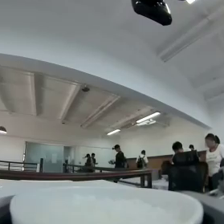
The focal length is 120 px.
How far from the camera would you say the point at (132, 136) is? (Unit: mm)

5149

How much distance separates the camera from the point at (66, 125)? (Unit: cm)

525.1

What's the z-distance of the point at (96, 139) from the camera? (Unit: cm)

497.8

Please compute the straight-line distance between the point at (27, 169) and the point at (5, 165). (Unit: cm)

91.5

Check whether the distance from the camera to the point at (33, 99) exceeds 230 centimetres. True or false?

True.

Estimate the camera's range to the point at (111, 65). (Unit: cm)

177.8

